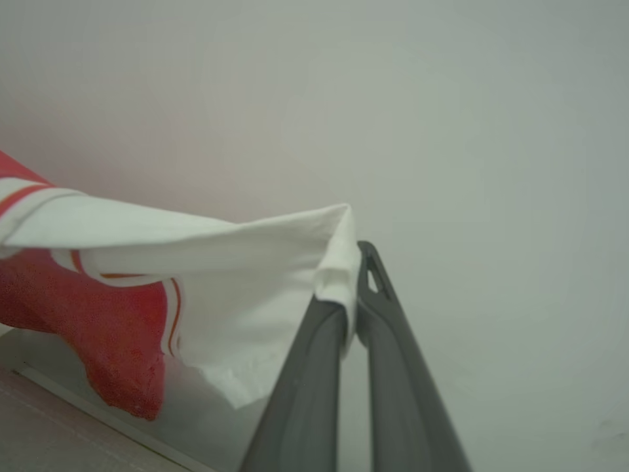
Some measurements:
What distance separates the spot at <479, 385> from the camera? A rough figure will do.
29cm

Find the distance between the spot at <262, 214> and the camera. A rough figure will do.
28cm

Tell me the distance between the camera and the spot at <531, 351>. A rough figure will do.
27cm

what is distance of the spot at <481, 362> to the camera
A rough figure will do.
28cm

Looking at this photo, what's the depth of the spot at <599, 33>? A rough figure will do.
18cm

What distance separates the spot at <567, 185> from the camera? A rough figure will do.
22cm

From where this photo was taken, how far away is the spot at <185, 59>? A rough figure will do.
25cm

